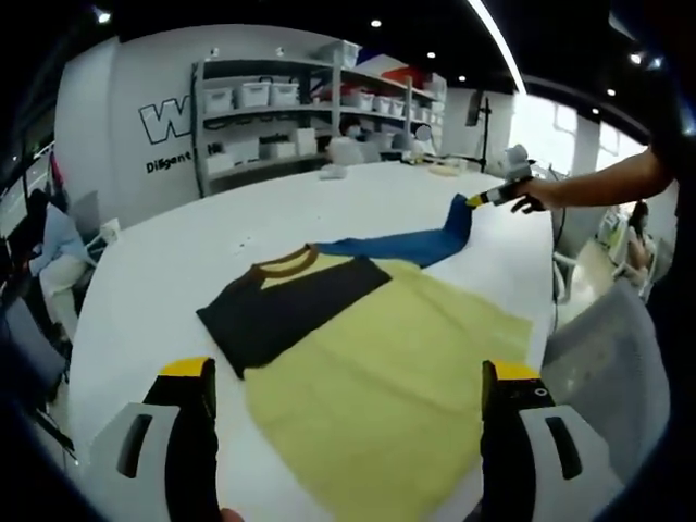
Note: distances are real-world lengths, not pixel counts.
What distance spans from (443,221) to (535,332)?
0.425 metres

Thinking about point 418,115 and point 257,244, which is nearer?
point 257,244

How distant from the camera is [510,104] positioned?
11.764ft

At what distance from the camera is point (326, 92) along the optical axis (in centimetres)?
250.3

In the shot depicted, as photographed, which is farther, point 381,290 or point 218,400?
point 381,290

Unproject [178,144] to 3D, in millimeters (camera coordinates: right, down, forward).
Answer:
(-1809, -1212, 1671)

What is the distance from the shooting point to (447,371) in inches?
9.24

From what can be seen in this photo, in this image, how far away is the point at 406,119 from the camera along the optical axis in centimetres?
313.4

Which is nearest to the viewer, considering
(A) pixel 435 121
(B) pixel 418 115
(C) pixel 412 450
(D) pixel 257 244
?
(C) pixel 412 450

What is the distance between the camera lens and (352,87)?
9.434 feet

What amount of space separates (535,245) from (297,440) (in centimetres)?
73.5

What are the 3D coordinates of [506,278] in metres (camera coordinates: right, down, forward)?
(0.311, 0.038, 0.392)

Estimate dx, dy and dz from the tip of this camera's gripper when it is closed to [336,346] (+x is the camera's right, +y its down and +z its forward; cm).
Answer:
(-1.7, 5.5, 14.6)

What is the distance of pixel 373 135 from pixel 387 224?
327.8cm

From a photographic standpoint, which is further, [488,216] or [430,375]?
[488,216]

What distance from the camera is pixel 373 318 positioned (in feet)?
1.021

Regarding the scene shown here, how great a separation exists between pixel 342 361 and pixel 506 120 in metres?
6.186

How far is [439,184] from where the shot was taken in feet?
3.428

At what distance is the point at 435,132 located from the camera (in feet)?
13.423

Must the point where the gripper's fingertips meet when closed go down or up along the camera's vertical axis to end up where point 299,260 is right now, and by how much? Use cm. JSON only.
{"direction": "up", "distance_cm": 5.0}

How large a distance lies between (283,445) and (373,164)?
1541 millimetres

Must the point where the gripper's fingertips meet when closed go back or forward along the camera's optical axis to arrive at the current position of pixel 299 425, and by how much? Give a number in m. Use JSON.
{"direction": "forward", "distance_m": 0.056}

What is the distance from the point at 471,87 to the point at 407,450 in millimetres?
6641

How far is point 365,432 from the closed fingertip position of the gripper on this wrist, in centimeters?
12.8

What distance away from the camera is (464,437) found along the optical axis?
16.1 centimetres

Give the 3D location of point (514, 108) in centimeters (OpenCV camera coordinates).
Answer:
(385.8, -360.9, 354.0)

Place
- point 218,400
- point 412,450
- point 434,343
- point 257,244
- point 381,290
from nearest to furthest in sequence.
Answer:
point 412,450, point 218,400, point 434,343, point 381,290, point 257,244
